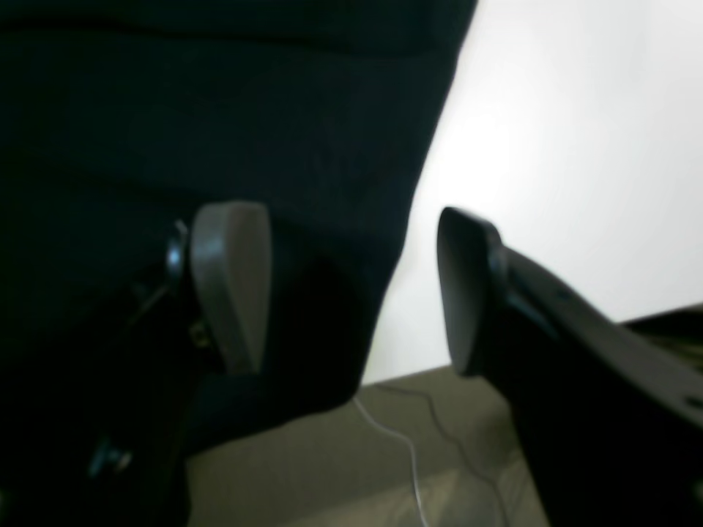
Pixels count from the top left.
Camera-to-point column 232, row 71 range? Give it in cm. Round it. Tell me briefly.
It's roughly 13 centimetres from the lens.
How far away does point column 491, row 303 sit from the point where this was shot? Give it in cm. Round it. Tell me briefly.
Its depth is about 8 centimetres.
Camera-wise, point column 120, row 146 or point column 516, row 207, which is closer? Tell me briefly.
Point column 120, row 146 is the nearer one.
Quick check: how far is point column 376, row 442 from point column 516, row 207? Give it in cm. Round it. Tell me briefly.
Roughly 87 centimetres in a straight line.
Give the depth of point column 376, row 442 relative to the camera. Give it in cm. Round it. Tell me briefly.
It's about 91 centimetres away.
Estimate the distance from the camera to point column 621, row 257. Give it in cm. Round it. Tell me briefly.
Roughly 16 centimetres from the viewpoint.
How far is point column 58, row 312 from where the picture was taken? Give it in cm. Round it. Tell me briefly.
Somewhere near 12 centimetres.
